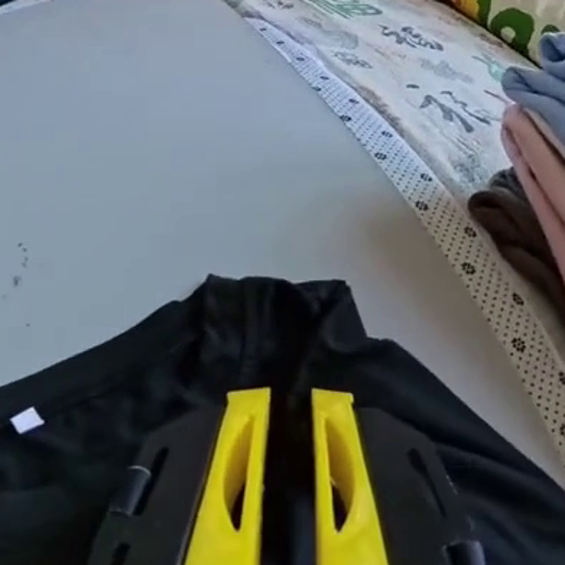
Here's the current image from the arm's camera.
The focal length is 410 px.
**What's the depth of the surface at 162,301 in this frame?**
Roughly 24.2 cm from the viewpoint.

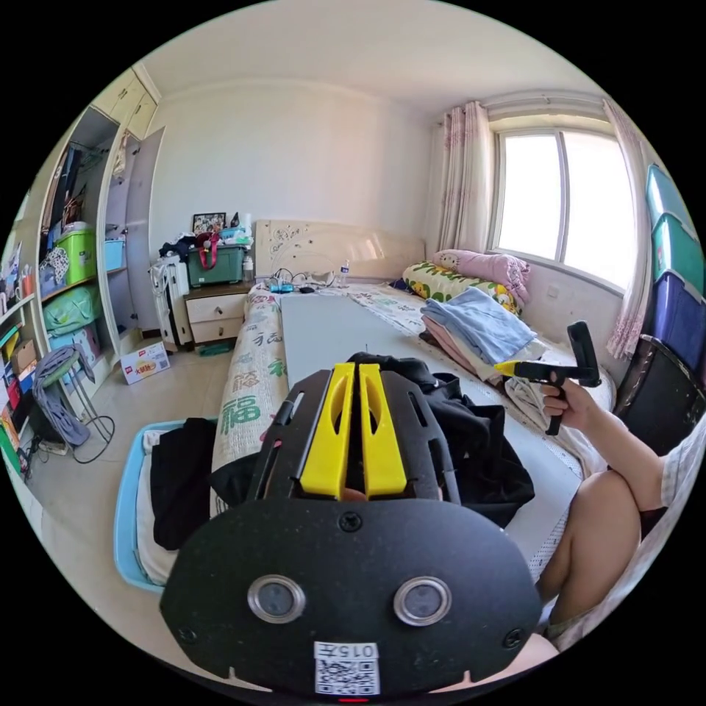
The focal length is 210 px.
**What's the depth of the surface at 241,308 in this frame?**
Roughly 156.1 cm from the viewpoint.

